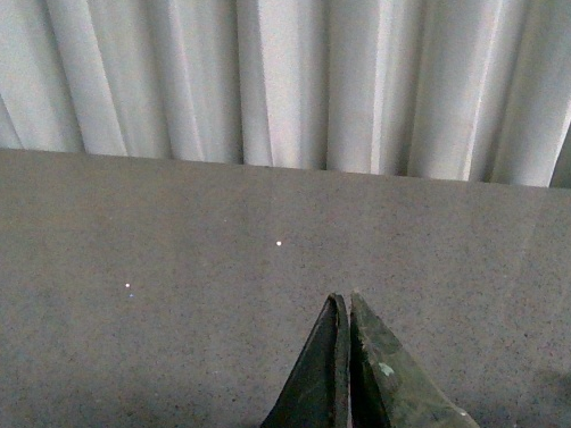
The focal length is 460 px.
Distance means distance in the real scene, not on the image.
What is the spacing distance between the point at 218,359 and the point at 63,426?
0.125 meters

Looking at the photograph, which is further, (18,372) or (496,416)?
(18,372)

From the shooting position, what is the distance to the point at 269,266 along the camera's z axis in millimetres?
506

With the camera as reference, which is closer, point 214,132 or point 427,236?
point 427,236

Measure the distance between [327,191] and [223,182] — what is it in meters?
0.158

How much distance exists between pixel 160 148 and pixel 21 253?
10.99 inches

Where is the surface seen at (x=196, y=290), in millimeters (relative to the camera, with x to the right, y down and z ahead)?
(-92, 79, 475)

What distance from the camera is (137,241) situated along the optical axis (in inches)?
21.83

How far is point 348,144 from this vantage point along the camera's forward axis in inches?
26.17

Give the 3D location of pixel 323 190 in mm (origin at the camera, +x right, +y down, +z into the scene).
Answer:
(56, -35, 665)

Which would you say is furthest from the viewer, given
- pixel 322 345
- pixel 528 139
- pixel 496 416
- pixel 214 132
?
pixel 214 132

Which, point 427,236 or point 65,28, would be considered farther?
point 65,28

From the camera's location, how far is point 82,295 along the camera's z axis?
0.470m

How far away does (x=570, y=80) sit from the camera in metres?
0.556

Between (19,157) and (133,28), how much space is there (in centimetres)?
32.9

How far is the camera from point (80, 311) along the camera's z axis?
451 mm

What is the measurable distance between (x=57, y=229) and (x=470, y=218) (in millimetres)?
531

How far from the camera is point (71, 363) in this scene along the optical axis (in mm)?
395

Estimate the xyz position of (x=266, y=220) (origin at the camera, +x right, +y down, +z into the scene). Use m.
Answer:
(-0.024, 0.009, 0.592)

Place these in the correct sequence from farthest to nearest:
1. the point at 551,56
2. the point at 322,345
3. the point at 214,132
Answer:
the point at 214,132 → the point at 551,56 → the point at 322,345

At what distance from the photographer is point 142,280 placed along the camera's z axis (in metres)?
0.490

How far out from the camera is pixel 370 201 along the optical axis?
63.4 cm
